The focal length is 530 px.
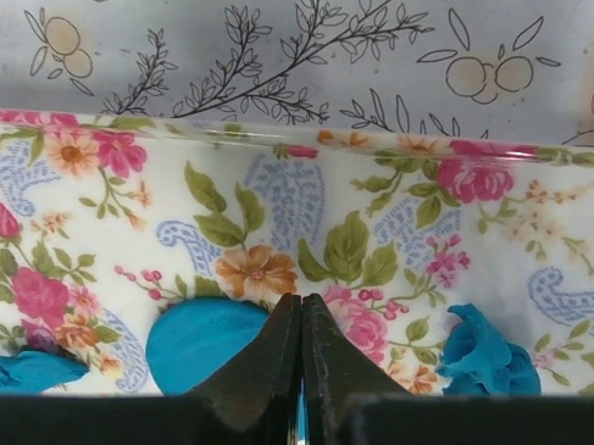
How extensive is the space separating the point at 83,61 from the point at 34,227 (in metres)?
0.06

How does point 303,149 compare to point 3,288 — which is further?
point 3,288

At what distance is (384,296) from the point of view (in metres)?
0.15

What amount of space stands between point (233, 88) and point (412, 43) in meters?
0.05

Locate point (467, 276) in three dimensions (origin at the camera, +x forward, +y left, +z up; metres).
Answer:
(0.143, -0.047, -0.015)

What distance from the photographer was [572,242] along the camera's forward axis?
13.2 centimetres

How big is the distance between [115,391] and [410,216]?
5.37 inches

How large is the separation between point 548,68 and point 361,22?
0.142 feet

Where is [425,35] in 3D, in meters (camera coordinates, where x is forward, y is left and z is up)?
(0.121, -0.029, 0.043)

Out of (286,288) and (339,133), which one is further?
(286,288)

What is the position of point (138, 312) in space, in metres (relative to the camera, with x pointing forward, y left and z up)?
(0.179, 0.054, -0.031)

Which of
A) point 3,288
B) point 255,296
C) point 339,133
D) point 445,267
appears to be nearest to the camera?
point 339,133

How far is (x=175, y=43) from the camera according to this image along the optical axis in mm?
136

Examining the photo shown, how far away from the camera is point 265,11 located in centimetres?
12.7

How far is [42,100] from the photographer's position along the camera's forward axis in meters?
0.15

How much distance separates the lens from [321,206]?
0.472 feet

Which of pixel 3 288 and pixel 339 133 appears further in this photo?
pixel 3 288

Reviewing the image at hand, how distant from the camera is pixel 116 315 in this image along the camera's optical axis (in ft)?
0.60

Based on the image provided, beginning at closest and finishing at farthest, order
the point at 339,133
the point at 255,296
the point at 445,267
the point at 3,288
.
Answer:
the point at 339,133
the point at 445,267
the point at 255,296
the point at 3,288

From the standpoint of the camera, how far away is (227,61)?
13.5cm

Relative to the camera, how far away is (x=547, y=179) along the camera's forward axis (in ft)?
0.41

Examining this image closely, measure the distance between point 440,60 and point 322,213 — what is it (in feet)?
0.16

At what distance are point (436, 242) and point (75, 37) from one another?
11.0cm
